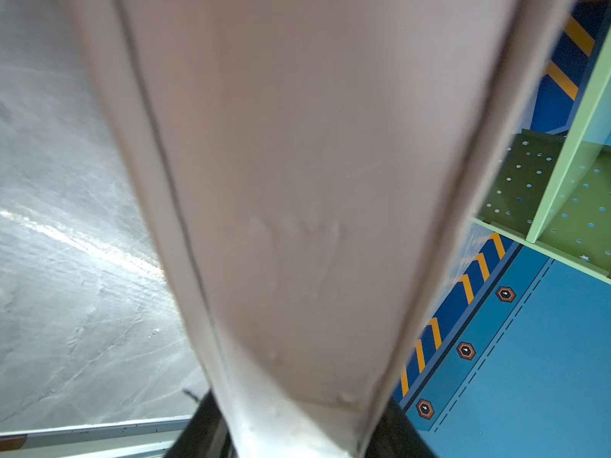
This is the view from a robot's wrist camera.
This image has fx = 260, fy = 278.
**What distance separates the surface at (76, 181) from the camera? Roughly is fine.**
13 centimeters

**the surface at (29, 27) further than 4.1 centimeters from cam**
yes

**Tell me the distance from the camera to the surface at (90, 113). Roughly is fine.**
12 centimeters

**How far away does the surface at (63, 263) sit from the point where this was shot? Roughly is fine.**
14 centimeters

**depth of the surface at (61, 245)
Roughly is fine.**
14 centimeters

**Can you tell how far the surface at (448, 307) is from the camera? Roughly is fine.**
83 centimeters

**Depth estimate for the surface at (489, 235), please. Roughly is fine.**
78 centimeters

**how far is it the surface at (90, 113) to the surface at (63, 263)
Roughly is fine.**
8 centimeters

